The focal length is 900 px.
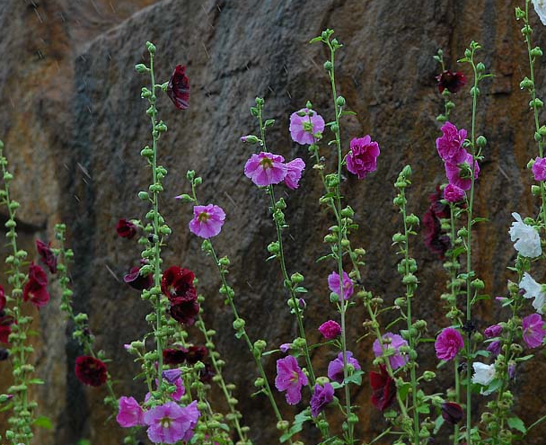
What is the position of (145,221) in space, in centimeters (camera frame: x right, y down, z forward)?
(-53, 0, 379)

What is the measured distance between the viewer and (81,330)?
2770 mm

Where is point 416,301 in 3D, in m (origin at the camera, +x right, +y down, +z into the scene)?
(0.46, 0.26, 2.93)

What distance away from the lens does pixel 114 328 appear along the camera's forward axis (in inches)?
145

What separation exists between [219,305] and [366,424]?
693 mm

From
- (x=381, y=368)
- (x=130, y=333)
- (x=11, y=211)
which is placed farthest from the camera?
(x=130, y=333)

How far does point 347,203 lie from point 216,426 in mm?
1146

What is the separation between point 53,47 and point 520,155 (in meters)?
2.39

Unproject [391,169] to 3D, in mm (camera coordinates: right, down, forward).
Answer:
(397, -177, 3011)

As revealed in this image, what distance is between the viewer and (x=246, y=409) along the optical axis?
10.7ft

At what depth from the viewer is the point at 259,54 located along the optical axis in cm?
334

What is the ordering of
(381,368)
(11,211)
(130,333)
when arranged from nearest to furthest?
(381,368), (11,211), (130,333)

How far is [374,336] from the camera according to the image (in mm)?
3050

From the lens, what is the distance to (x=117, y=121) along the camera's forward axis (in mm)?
3849

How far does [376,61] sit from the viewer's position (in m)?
3.09

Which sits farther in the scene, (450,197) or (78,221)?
(78,221)

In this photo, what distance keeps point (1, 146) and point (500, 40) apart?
1.61 m

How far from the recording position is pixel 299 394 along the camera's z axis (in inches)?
86.1

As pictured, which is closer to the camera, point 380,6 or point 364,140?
point 364,140

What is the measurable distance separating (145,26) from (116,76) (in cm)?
25

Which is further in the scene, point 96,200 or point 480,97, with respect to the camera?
point 96,200

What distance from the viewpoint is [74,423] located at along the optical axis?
3838 millimetres

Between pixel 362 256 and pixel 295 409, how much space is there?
23.7 inches
